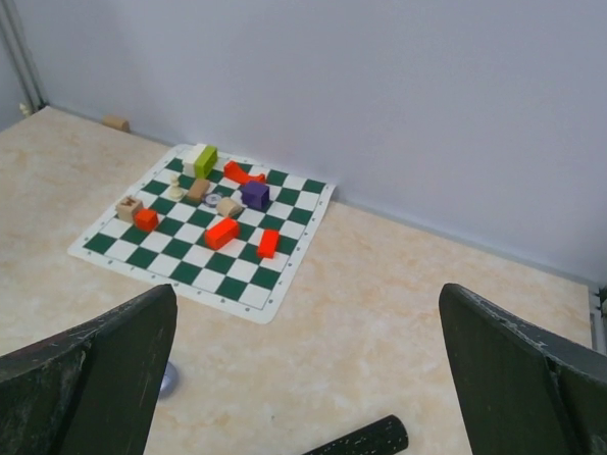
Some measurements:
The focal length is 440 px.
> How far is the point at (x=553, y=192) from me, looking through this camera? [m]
0.666 m or so.
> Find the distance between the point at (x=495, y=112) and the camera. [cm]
62.7 cm.
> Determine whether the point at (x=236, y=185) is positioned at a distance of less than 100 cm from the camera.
Yep
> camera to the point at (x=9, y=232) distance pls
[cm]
69.5 cm from the camera.
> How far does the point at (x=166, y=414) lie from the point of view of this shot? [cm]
51.3 cm or so.
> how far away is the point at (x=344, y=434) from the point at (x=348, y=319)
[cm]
Around 16.0 cm.
